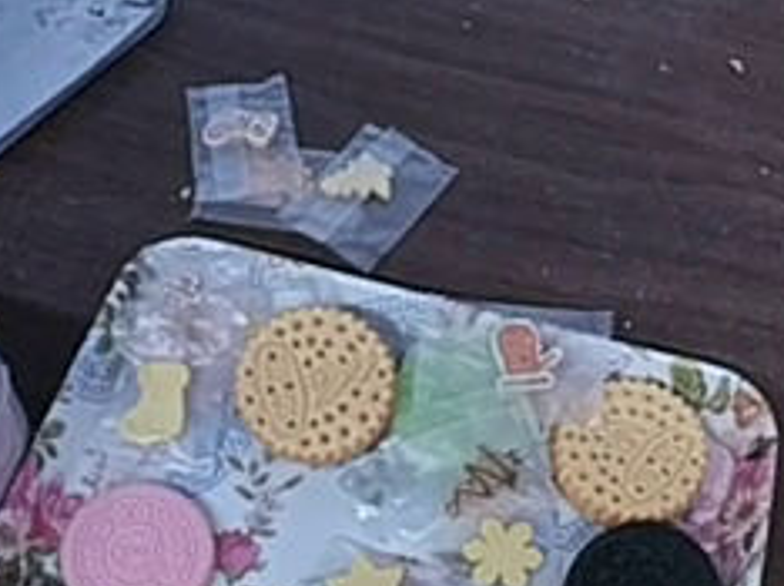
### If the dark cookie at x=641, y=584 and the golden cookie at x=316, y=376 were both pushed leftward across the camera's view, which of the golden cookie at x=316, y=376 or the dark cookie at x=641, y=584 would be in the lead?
The golden cookie.

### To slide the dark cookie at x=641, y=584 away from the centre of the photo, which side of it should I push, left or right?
Left.

